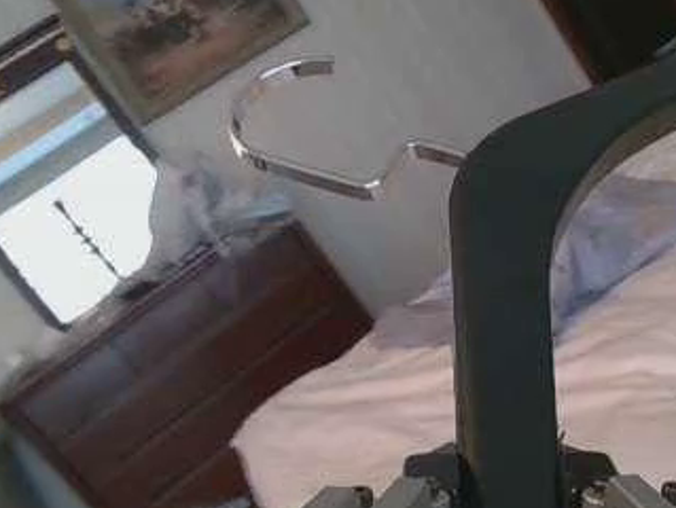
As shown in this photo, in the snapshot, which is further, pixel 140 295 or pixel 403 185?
pixel 403 185

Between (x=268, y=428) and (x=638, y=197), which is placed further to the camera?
(x=268, y=428)

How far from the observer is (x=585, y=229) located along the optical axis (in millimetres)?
1093

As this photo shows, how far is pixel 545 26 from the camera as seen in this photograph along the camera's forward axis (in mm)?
3778

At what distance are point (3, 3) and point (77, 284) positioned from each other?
1077mm

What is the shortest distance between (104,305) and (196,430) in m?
0.540

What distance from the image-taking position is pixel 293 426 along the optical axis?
136.1 centimetres

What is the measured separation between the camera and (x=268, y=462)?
1.326 meters

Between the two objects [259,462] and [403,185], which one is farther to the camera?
[403,185]

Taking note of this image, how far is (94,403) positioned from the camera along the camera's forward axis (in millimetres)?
2896

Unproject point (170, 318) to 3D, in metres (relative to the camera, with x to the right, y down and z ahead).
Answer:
(-0.559, 0.223, 2.949)

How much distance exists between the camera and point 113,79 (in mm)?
3384

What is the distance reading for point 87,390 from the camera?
288.9 centimetres

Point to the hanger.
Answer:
(505, 293)

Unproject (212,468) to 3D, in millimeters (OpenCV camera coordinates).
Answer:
(-427, 752, 2978)

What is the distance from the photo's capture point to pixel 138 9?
340.6 cm

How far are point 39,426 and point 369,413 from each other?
1.965 metres

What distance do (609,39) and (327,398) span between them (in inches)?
112.16
